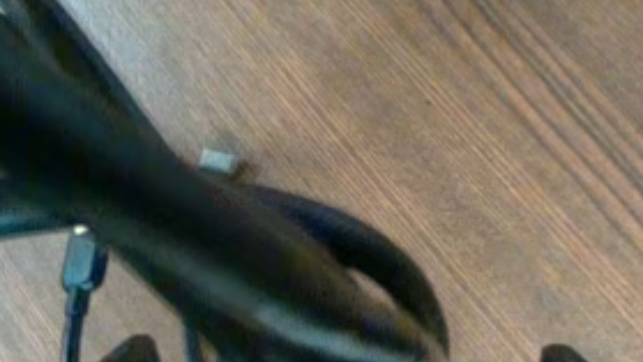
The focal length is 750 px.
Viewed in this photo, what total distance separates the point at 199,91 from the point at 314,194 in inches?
3.15

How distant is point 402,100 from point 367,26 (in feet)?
0.136

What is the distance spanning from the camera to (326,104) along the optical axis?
0.363m

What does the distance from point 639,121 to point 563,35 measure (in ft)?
0.172

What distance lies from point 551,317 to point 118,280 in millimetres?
204

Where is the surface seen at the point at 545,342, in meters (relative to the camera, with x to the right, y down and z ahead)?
(0.098, 0.070, 0.330)

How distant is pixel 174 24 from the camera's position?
15.15 inches

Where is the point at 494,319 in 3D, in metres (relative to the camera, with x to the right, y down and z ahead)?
(0.077, 0.061, 0.336)

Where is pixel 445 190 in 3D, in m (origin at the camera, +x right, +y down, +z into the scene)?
(0.058, 0.004, 0.347)

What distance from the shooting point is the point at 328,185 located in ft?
1.174

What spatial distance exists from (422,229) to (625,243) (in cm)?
8.9

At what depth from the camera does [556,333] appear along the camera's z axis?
12.98 inches

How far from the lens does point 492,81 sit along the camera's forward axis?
34.8cm

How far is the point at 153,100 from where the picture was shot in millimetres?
382

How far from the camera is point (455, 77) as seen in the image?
1.155ft

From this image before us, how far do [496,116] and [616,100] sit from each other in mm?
55

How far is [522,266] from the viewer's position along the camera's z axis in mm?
336

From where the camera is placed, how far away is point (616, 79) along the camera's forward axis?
33.7cm
